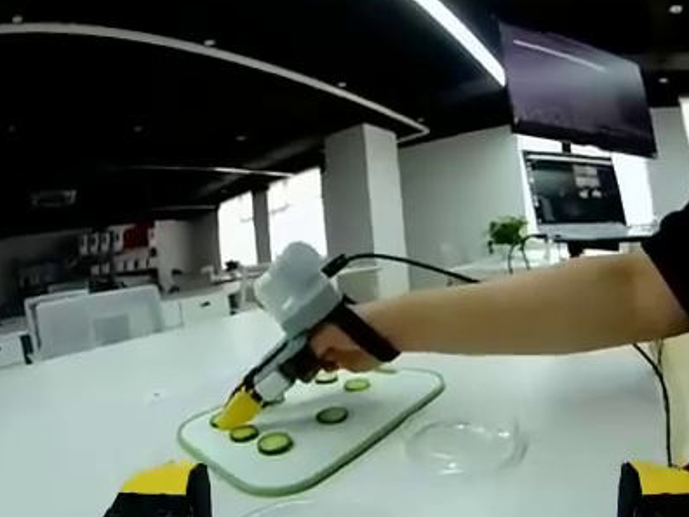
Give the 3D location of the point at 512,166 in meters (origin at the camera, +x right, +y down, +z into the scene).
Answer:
(2.155, -1.258, 4.380)

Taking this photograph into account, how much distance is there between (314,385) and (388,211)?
4.418m

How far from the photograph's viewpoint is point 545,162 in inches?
35.70

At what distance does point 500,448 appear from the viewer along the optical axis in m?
0.250

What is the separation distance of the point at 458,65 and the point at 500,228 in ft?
6.486

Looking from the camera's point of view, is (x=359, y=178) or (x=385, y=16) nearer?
(x=385, y=16)

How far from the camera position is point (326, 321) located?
1.111 feet

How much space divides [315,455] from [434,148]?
5338 mm

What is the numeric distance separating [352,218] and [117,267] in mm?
3900

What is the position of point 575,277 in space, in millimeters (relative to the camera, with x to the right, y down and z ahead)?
(206, 15, 284)

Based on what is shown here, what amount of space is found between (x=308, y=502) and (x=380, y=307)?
0.190 metres

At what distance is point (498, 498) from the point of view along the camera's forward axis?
0.619 ft

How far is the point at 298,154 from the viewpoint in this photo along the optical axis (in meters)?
5.453

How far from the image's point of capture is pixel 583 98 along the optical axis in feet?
2.637

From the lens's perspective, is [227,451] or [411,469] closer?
[411,469]

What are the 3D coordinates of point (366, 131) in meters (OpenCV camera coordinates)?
(0.238, -1.660, 4.620)

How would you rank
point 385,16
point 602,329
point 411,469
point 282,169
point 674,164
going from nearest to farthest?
1. point 411,469
2. point 602,329
3. point 385,16
4. point 674,164
5. point 282,169

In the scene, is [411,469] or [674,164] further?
[674,164]

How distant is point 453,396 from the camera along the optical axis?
0.377m

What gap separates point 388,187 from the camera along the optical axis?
481.2 cm

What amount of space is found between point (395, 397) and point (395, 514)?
0.628ft

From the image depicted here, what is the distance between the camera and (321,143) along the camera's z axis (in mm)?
5170

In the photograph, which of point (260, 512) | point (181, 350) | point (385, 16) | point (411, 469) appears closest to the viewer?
point (260, 512)
